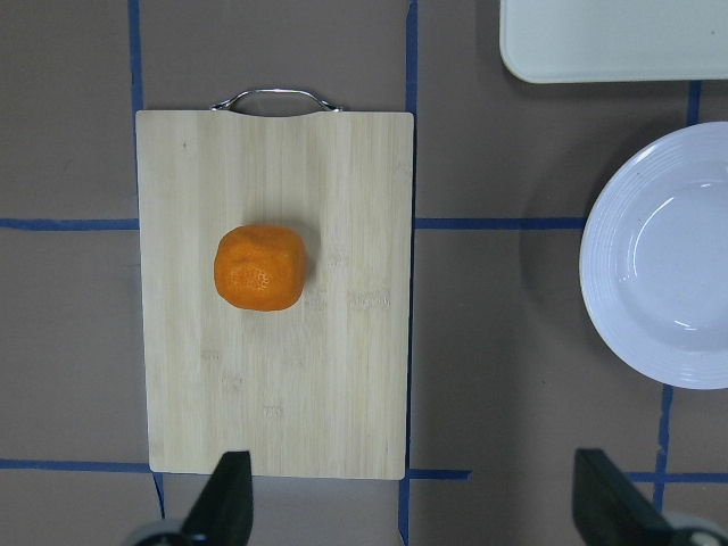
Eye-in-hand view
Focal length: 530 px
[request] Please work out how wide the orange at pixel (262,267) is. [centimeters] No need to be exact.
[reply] About 7 centimeters.
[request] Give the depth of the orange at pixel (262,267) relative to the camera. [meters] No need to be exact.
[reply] About 0.41 meters.
